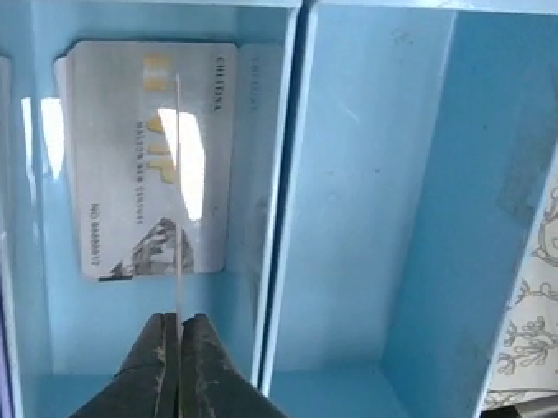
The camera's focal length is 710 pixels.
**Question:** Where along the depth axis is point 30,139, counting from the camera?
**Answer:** roughly 9.2 in

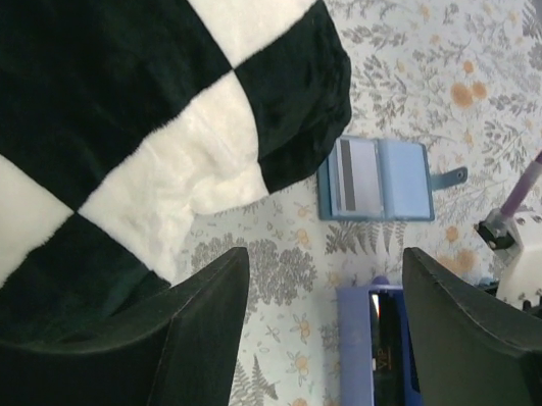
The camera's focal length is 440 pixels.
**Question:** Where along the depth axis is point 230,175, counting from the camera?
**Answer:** roughly 14.6 in

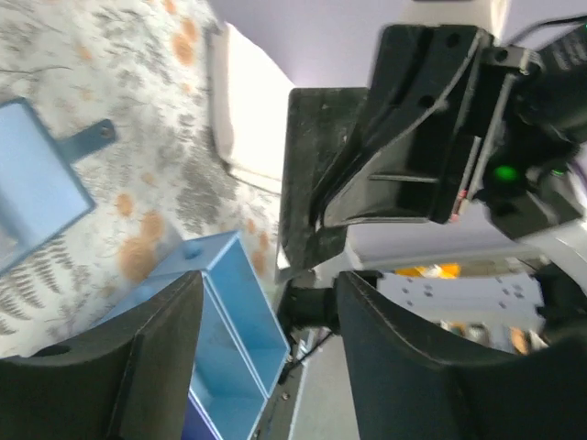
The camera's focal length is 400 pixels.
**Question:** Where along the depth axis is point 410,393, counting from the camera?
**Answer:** roughly 2.9 in

